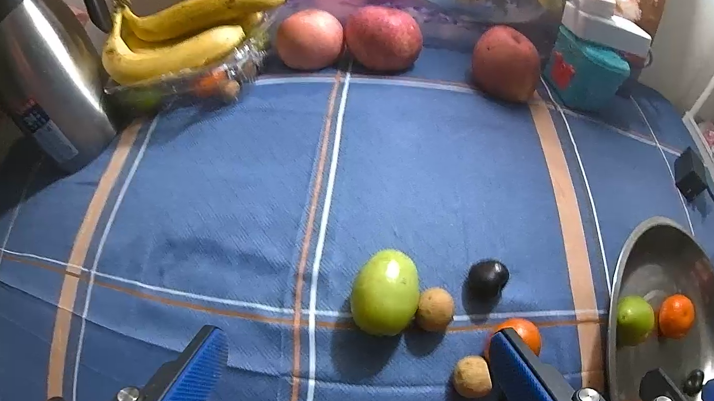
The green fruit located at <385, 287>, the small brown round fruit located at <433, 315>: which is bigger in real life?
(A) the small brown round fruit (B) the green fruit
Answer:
B
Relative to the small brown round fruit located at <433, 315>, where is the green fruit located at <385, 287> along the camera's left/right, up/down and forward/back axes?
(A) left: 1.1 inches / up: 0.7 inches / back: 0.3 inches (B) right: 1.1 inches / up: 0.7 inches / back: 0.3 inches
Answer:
A
